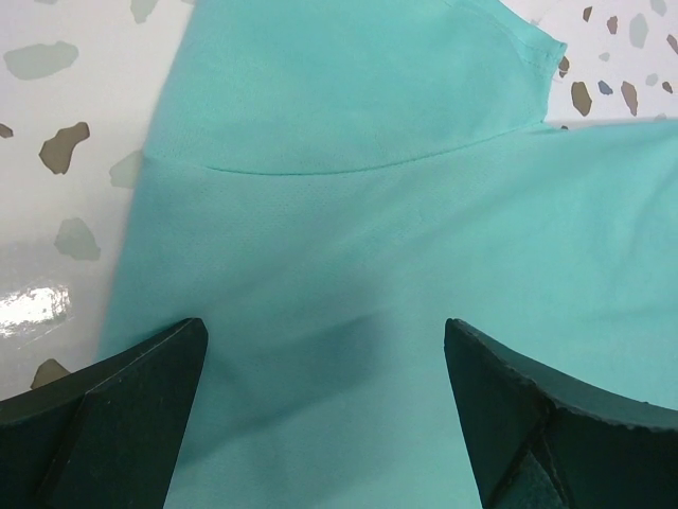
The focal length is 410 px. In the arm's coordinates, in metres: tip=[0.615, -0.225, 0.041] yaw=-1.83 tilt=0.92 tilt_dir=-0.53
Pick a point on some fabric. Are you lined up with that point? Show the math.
Fabric: pixel (356, 185)
Spot straight below the gripper: (307, 319)
Offset right in the image ≈ 0.020 m
Offset up in the image ≈ 0.056 m
Image right, in the arm's axes = (cos(yaw), sin(yaw)) = (cos(-1.83), sin(-1.83)) = (-0.256, -0.967)
Image up, in the arm's axes = (-sin(yaw), cos(yaw)) = (0.967, -0.256)
Move = offset right · image right + offset up · image up = 0.020 · (-0.256, -0.967) + 0.056 · (0.967, -0.256) = (0.049, -0.034) m
New position = tip + move = (0.615, -0.225) + (0.049, -0.034) = (0.664, -0.259) m
Length of the move = √(0.049² + (-0.034)²) = 0.060 m
Lined up (within 0.02 m)? 0.060 ≥ 0.02, so no
